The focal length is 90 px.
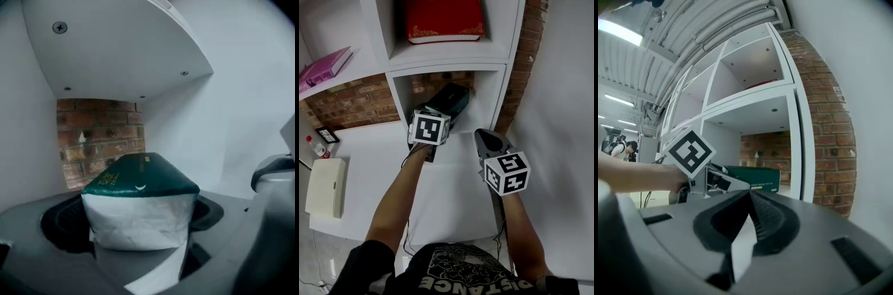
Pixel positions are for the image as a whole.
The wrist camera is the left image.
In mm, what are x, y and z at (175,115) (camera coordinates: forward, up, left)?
(198, 74, -67)

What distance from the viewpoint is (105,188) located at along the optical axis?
0.250 feet

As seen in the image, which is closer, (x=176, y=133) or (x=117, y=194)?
(x=117, y=194)

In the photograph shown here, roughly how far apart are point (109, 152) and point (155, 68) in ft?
0.958

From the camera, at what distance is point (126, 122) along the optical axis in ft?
1.128

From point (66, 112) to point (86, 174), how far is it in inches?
8.88

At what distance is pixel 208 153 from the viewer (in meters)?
0.155

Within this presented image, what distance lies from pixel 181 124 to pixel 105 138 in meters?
0.254

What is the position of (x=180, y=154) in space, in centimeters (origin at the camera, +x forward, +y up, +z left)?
(20.6, -1.7, -7.9)

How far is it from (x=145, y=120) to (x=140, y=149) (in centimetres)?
15.7

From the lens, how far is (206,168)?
0.529 ft

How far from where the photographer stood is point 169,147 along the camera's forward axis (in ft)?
0.749

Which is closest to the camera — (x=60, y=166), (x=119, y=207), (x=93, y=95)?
(x=119, y=207)

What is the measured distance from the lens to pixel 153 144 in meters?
0.275

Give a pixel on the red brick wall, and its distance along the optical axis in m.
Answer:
[99, 135], 0.279 m

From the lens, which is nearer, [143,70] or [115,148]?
[143,70]

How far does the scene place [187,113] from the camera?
0.174m

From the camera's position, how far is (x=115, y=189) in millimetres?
77
